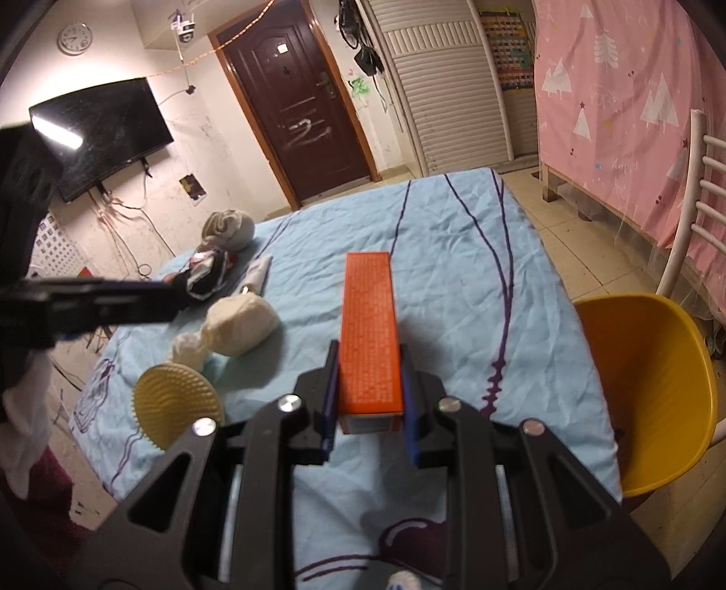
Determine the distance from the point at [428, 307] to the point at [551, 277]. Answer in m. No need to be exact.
0.08m
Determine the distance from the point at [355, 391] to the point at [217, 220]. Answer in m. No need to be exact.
0.28m
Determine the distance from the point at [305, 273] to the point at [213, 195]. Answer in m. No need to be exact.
2.05m
